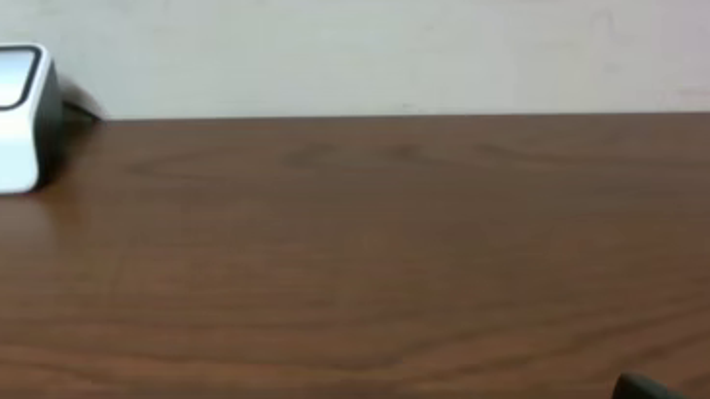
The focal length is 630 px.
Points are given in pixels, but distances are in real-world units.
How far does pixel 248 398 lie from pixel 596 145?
1.295 ft

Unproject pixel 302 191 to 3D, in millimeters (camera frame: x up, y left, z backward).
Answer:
(6, 41, -482)

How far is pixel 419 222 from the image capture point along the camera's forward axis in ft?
1.477

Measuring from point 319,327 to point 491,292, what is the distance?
107 millimetres

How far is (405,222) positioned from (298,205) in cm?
7.9

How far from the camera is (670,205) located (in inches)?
19.12

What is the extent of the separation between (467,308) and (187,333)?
0.161 m

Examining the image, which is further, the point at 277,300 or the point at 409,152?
the point at 409,152

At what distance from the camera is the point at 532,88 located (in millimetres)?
605

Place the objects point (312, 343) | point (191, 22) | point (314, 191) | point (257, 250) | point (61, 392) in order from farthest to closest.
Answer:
point (191, 22), point (314, 191), point (257, 250), point (312, 343), point (61, 392)

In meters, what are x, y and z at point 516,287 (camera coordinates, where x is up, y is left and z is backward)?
(-0.053, -0.096, -0.394)

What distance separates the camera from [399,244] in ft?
1.402

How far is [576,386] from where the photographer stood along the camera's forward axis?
1.076ft

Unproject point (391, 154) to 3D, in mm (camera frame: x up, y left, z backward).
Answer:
(37, -29, -539)

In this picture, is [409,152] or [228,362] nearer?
[228,362]

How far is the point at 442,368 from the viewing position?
0.332m

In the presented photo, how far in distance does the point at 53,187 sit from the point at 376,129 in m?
0.285

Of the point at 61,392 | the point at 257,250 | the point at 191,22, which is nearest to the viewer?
the point at 61,392

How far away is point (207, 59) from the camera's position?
0.560 m

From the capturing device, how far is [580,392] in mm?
324

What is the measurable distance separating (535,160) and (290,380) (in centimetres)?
31.1

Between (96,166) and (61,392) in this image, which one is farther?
(96,166)

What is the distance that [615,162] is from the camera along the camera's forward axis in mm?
541
